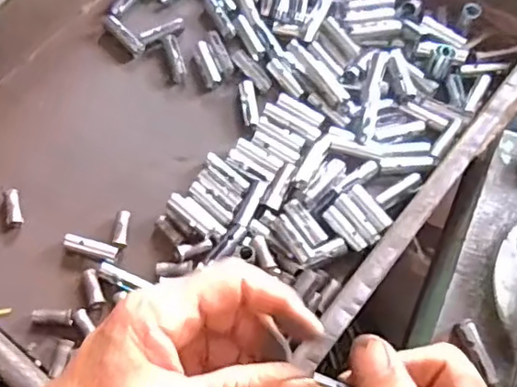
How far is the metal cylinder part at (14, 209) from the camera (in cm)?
42.0
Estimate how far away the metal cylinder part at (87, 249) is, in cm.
41.6
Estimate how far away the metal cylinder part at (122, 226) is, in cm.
42.2
